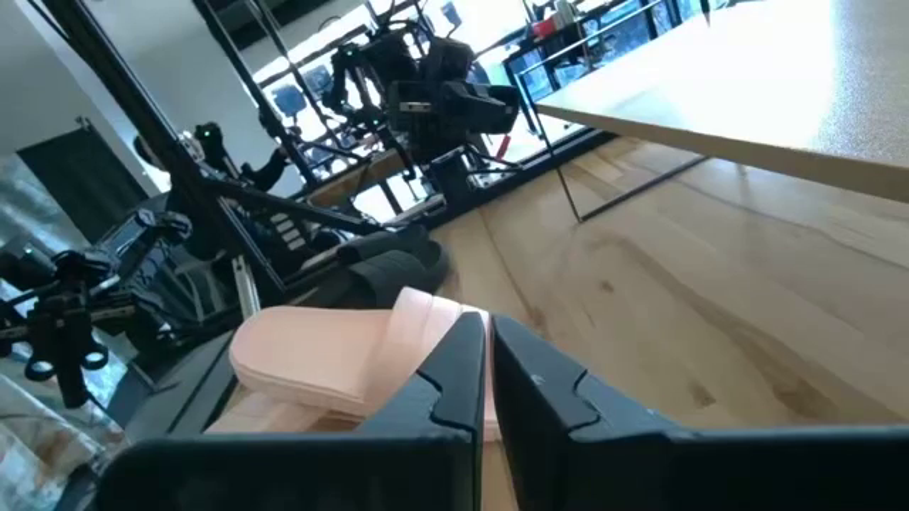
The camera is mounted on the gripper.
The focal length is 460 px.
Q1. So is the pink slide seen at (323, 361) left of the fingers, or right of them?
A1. left

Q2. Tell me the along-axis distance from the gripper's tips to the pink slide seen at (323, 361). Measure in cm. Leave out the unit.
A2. 21

